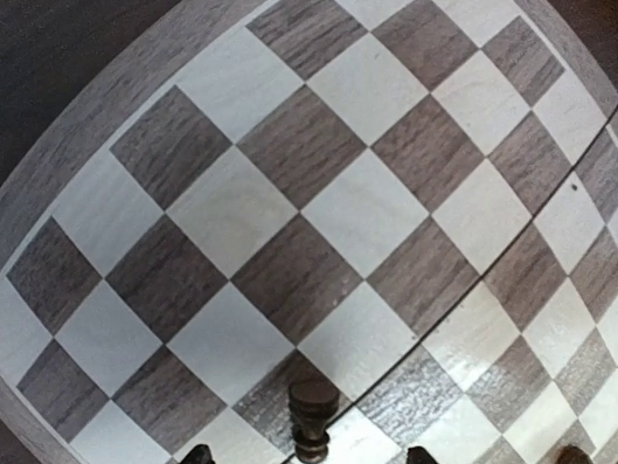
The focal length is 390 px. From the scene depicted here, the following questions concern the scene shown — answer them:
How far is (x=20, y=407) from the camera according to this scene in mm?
113

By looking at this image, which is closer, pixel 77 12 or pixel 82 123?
pixel 82 123

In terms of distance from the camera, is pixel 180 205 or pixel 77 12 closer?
pixel 180 205

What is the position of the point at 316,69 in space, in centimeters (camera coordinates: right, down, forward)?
(0.2, -5.4, 12.4)

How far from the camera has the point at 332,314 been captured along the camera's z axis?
0.123 m

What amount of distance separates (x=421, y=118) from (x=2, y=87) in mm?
182

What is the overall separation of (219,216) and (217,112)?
3.4 centimetres

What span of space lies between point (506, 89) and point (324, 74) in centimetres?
6.9

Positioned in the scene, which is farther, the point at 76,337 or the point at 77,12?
the point at 77,12

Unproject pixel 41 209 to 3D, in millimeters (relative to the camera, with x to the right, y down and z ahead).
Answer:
(-93, -9, 116)

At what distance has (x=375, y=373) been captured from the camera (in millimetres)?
124

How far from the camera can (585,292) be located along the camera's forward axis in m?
0.132

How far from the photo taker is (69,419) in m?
0.115

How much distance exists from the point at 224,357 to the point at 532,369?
0.379 feet

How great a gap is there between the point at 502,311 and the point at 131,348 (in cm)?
13.0

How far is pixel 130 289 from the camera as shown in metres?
0.118

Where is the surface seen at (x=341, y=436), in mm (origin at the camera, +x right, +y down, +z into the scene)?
(11, 70, 123)

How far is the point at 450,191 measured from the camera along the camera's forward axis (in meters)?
0.127

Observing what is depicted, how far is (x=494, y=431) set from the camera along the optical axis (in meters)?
0.128

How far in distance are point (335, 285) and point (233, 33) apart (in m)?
0.092

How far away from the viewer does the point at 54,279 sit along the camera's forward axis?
0.380 feet
